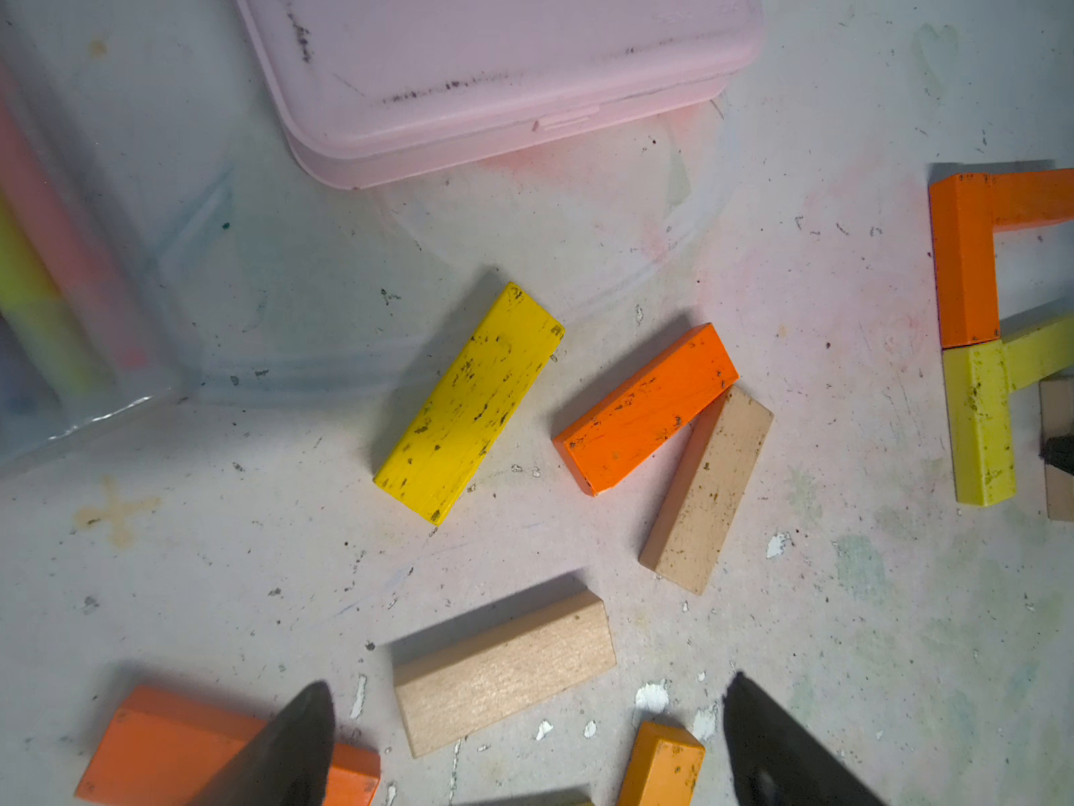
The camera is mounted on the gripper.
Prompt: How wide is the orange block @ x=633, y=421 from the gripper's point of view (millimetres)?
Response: Approximately 31mm

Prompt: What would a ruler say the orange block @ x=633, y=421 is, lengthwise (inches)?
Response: Approximately 3.5in

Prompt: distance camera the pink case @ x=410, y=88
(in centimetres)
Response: Approximately 14.8cm

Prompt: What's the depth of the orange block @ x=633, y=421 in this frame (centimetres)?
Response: Approximately 19.4cm

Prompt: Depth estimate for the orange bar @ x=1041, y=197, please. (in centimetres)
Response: Approximately 26.6cm

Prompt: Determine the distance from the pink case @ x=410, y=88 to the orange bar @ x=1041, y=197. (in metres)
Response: Approximately 0.361m

